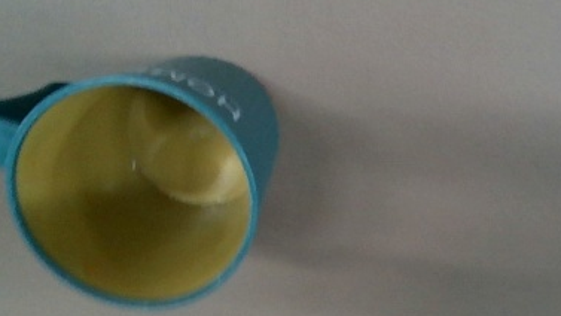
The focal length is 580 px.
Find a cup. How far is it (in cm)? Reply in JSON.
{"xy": [139, 172], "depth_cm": 27.8}
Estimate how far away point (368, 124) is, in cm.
28.2
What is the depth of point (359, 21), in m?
0.27
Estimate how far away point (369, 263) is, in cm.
30.1
